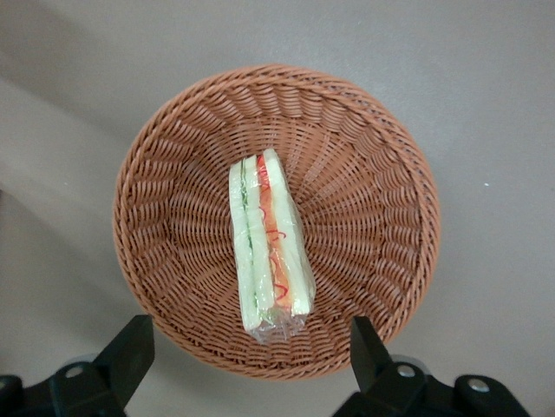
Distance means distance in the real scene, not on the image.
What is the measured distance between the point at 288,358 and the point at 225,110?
0.248 m

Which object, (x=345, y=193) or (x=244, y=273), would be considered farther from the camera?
(x=345, y=193)

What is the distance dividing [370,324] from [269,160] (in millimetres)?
185

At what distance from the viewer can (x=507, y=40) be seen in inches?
11.49

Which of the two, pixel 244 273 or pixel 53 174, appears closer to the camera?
pixel 244 273

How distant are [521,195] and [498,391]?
0.297m

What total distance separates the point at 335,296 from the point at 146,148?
0.233 m

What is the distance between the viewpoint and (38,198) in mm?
365

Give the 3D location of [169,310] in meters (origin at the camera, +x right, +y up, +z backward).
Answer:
(-0.111, -0.098, -0.338)

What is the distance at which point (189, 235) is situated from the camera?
0.350 meters

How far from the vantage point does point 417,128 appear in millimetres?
316

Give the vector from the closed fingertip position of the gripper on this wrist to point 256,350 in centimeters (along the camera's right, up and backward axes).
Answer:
(-1.2, -9.0, -18.4)

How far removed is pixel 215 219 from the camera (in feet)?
1.126

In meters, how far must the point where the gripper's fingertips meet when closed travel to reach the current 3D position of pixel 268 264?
0.087

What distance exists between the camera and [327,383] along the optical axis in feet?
1.297

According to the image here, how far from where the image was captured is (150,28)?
1.025 feet

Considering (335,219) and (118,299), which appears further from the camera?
(118,299)

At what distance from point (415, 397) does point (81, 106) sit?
37.5 cm

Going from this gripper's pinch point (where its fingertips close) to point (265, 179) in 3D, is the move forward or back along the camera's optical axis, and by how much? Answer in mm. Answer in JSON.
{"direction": "forward", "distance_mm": 119}

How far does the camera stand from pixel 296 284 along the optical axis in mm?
242

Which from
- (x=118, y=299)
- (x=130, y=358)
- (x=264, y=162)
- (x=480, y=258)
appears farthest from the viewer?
(x=118, y=299)

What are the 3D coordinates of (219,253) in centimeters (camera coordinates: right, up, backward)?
(-6.2, -4.2, -34.9)

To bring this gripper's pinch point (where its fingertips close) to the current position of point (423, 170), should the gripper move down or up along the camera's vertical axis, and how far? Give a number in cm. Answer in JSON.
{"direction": "up", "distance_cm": 8.7}

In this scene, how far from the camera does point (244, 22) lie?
0.305m

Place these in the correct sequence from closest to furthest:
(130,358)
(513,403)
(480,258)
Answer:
(513,403) < (130,358) < (480,258)

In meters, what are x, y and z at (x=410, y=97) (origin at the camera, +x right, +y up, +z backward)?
(0.121, 0.107, -0.310)

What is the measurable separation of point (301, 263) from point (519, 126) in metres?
0.243
